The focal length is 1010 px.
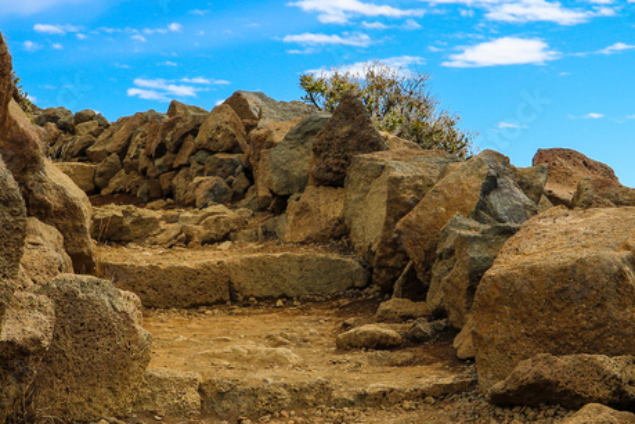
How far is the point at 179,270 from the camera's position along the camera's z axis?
12.5 metres

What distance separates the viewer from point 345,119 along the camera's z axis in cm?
1418

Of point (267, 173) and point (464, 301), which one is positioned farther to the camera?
point (267, 173)

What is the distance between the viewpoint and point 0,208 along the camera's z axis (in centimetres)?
619

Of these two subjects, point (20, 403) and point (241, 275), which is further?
point (241, 275)

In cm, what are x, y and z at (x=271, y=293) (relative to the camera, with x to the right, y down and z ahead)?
(-57, 102, 1266)

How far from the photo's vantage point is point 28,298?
7053 mm

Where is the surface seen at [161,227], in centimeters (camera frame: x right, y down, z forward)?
(-243, 25, 1563)

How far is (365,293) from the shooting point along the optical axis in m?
12.4

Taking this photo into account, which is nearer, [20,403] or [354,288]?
[20,403]

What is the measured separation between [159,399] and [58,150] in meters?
17.4

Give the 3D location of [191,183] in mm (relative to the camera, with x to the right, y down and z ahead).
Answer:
(-2256, -509, 18023)

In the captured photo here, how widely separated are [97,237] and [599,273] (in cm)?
946

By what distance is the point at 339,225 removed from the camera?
13.8 meters

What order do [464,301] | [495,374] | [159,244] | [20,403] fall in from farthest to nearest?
[159,244] > [464,301] > [495,374] > [20,403]

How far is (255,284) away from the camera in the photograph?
1265 centimetres

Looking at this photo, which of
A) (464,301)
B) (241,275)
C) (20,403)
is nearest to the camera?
(20,403)

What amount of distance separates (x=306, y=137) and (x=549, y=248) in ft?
25.4

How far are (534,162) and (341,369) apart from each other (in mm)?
7004

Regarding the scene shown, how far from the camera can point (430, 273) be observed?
10889mm

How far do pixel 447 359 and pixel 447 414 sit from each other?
4.28 ft

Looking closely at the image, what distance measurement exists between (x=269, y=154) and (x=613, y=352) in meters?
8.64

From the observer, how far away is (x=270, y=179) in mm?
15325
